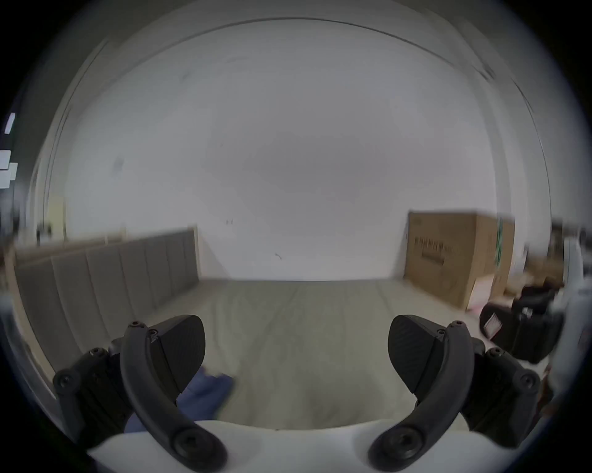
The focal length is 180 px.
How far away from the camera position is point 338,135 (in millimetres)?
1034

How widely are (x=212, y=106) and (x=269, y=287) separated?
4.724ft

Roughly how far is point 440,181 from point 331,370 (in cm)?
147.1

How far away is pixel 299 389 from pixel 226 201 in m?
1.096

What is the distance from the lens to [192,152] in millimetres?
1064

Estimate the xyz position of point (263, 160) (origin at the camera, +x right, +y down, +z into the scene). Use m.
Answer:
(-0.217, -0.502, 1.068)

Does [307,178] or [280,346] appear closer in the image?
[280,346]

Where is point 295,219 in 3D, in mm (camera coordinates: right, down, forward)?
(-7, -112, 1103)

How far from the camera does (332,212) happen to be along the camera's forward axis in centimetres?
109.5

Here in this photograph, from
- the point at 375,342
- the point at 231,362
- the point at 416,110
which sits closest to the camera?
the point at 231,362

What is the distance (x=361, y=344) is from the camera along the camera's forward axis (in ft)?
1.649

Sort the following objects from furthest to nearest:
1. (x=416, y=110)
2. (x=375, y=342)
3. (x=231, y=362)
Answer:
(x=416, y=110)
(x=375, y=342)
(x=231, y=362)

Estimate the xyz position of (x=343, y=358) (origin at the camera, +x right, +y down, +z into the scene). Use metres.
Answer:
(0.147, 0.376, 0.448)

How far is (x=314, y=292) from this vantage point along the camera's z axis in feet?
3.273

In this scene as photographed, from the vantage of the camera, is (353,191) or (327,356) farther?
(353,191)

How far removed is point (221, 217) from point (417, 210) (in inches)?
54.98

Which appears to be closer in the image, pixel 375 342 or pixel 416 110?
pixel 375 342

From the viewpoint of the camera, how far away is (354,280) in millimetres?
1136

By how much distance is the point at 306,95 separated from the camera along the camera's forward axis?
100.1 cm

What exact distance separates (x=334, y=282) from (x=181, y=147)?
1.527 meters

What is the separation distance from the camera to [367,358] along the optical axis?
0.428 m

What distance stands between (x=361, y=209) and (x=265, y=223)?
636mm

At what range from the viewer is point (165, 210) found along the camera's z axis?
1.102 m
